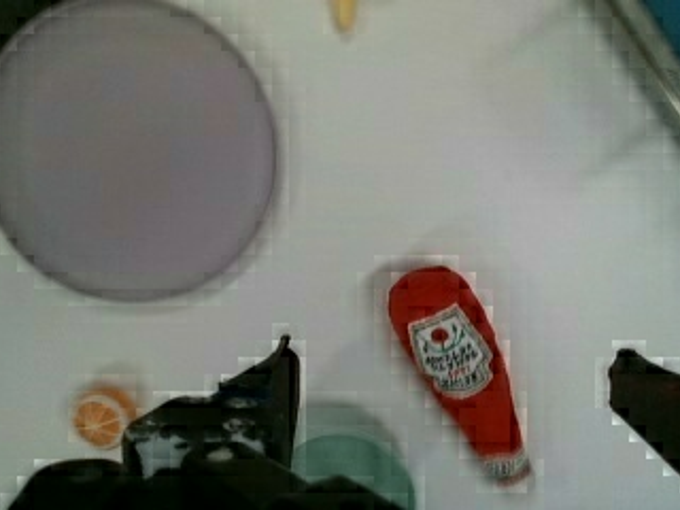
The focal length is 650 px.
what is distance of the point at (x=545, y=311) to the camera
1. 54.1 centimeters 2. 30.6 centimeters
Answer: 1
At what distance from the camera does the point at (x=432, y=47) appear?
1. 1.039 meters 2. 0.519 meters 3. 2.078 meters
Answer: 2
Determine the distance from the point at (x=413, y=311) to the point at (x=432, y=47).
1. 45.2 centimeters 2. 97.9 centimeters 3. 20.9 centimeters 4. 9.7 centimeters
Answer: 3
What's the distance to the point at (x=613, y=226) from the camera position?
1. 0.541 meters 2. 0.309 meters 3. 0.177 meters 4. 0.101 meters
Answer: 1
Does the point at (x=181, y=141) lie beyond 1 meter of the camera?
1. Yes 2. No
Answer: 2
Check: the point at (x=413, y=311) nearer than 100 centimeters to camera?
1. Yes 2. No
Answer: 1
